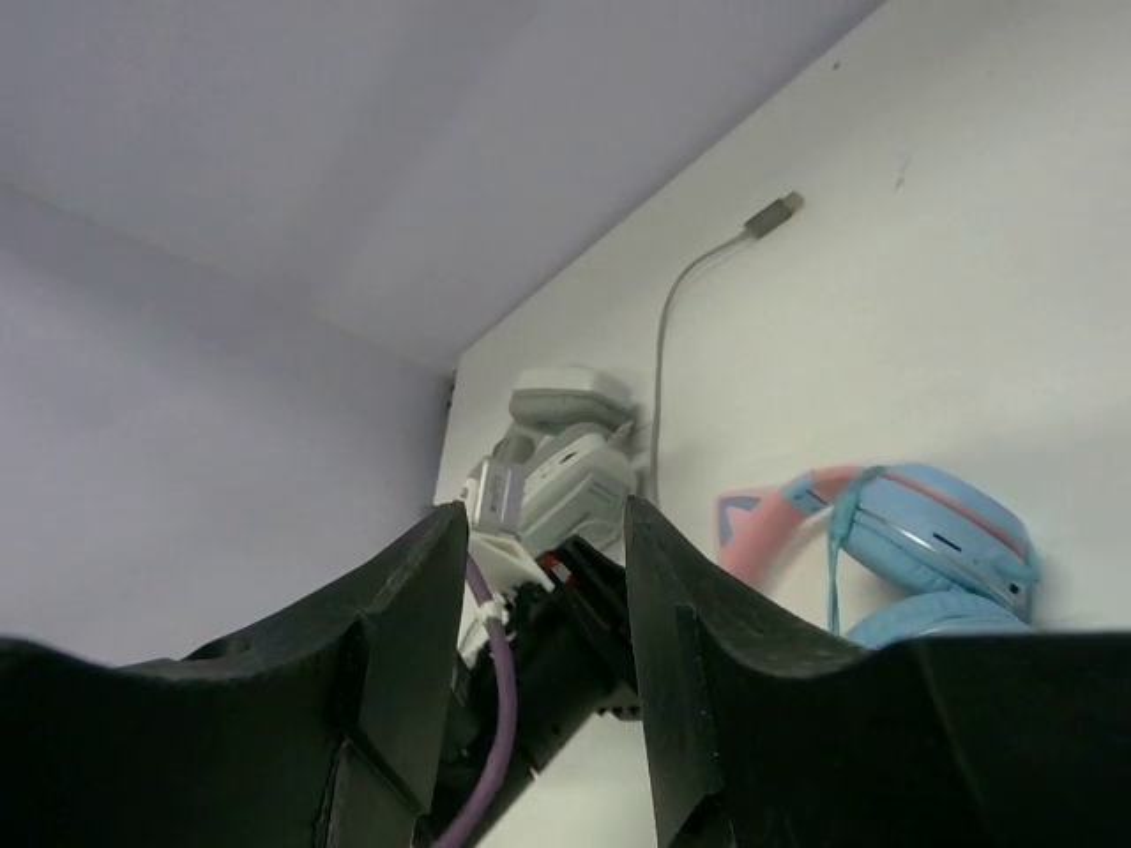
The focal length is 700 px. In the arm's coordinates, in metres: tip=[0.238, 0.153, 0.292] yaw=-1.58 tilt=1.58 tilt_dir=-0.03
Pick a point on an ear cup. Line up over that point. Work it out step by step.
Ear cup: pixel (941, 613)
Spot straight below the gripper: (1115, 747)
Gap right in the image ≈ -0.012 m
Gap up in the image ≈ 0.040 m
Image right, in the arm's axes = (cos(yaw), sin(yaw)) = (cos(-1.58), sin(-1.58)) = (-0.009, -1.000)
Image up, in the arm's axes = (-sin(yaw), cos(yaw)) = (1.000, -0.009)
Move = gap right · image right + gap up · image up = -0.012 · (-0.009, -1.000) + 0.040 · (1.000, -0.009) = (0.040, 0.012) m
New position = tip + move = (0.238, 0.153) + (0.040, 0.012) = (0.278, 0.165) m
Length of the move = √(0.040² + 0.012²) = 0.042 m
Lined up before the move (within 0.02 m)? 0.042 ≥ 0.02, so no
